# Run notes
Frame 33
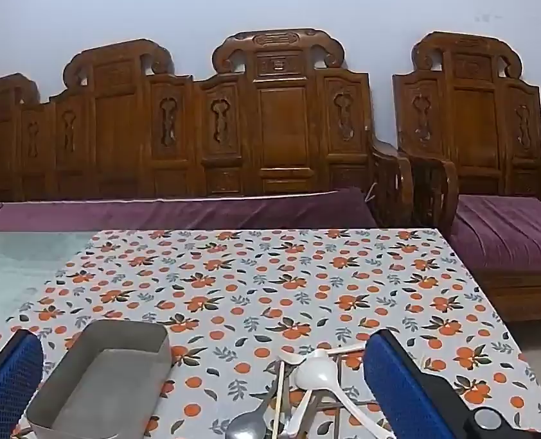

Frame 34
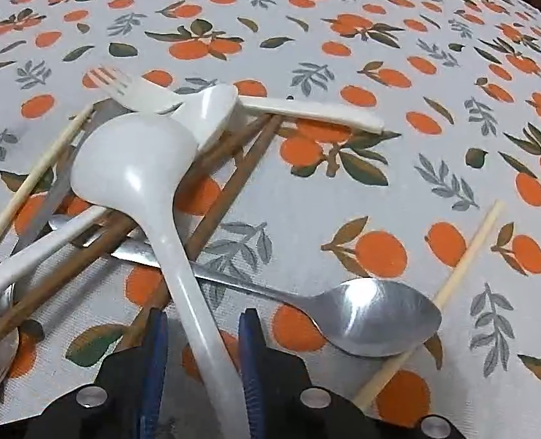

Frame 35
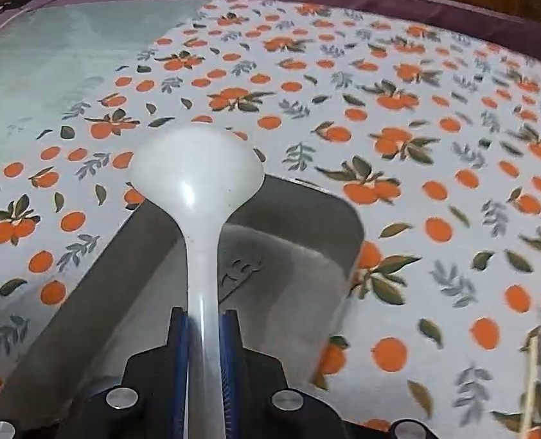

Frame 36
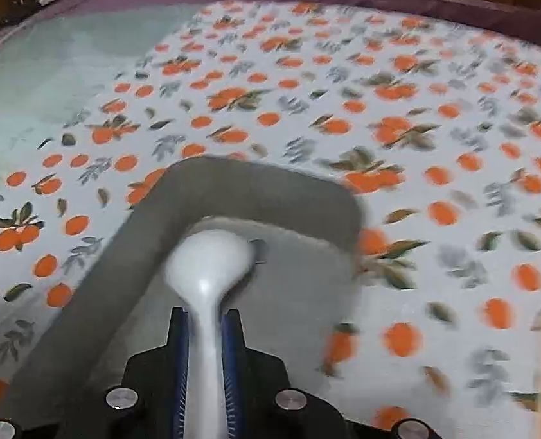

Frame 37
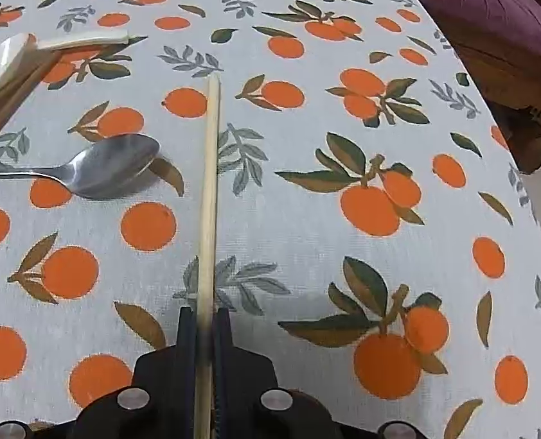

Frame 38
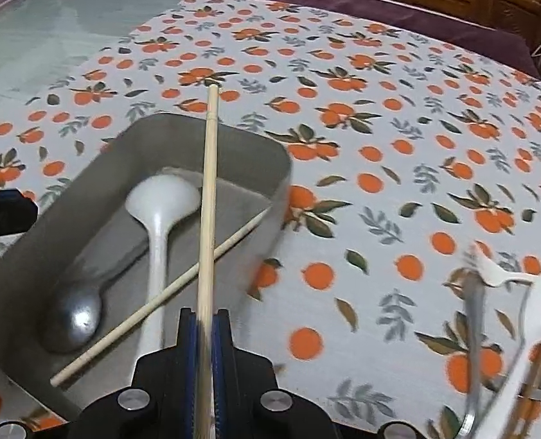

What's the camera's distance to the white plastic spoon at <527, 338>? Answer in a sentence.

The white plastic spoon at <527, 338> appears at a camera distance of 225mm.

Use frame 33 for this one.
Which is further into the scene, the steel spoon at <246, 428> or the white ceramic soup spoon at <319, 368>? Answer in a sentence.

Given the steel spoon at <246, 428> and the white ceramic soup spoon at <319, 368>, the farther one from the lens is the white ceramic soup spoon.

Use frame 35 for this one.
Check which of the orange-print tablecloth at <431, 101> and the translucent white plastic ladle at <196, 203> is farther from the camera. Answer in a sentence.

Of the orange-print tablecloth at <431, 101> and the translucent white plastic ladle at <196, 203>, the one sitting further away is the orange-print tablecloth.

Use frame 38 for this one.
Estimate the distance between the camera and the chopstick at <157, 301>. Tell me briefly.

The chopstick at <157, 301> is at a depth of 228mm.

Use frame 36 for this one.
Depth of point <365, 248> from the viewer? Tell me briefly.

Looking through the camera, point <365, 248> is about 249mm away.

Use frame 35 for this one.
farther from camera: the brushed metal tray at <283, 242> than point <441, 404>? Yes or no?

yes

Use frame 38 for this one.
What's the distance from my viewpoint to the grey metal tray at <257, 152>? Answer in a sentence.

The camera is separated from the grey metal tray at <257, 152> by 271mm.

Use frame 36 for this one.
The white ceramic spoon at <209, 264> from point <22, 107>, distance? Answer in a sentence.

The vector from the white ceramic spoon at <209, 264> to point <22, 107> has a length of 416mm.

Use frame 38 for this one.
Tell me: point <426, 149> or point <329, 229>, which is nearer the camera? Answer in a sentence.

For point <426, 149> versus point <329, 229>, closer to the camera is point <329, 229>.

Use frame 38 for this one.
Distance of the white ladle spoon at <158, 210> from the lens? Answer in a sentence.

The camera sees the white ladle spoon at <158, 210> at a depth of 257mm.

